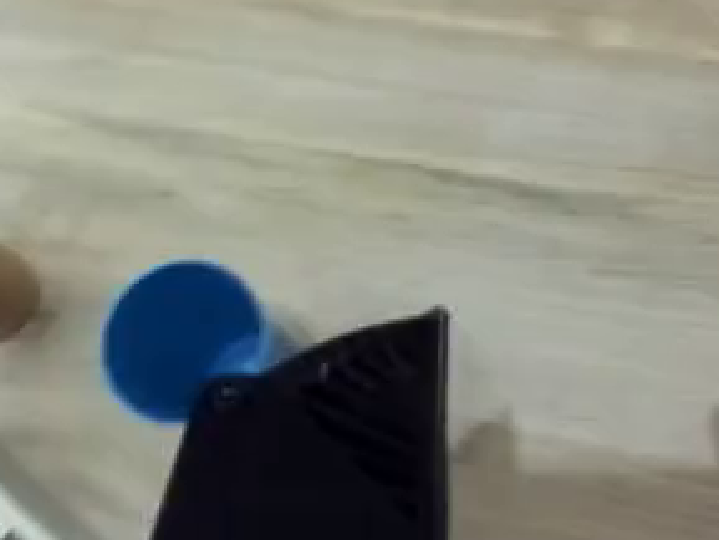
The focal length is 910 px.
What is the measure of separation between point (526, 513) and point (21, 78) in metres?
0.418

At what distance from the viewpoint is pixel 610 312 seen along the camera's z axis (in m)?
0.477

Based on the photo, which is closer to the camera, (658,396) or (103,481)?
(658,396)

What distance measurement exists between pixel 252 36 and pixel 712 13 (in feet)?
0.919

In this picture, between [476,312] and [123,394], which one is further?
[476,312]

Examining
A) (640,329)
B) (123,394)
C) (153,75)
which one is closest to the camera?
(123,394)

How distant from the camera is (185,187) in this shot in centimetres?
55.8

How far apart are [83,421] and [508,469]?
241 mm

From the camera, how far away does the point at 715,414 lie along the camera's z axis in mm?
449

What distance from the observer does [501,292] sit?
0.494 meters

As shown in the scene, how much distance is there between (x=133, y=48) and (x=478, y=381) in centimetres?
31.0

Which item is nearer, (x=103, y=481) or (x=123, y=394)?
(x=123, y=394)

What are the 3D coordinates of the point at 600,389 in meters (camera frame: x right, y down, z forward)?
(0.127, 0.063, 0.466)

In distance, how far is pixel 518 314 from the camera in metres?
0.488

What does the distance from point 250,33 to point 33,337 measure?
0.225 m

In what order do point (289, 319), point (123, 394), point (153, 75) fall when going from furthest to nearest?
1. point (153, 75)
2. point (289, 319)
3. point (123, 394)

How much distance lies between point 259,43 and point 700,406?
34.1 cm

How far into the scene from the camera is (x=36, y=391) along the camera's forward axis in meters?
0.539

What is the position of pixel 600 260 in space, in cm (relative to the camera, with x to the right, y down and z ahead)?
(13.3, -0.5, 48.6)

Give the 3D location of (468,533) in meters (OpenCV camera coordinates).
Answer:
(0.057, 0.135, 0.460)

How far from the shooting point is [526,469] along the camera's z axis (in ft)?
1.519

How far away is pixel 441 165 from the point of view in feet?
1.720

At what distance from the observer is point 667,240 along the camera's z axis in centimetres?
48.1
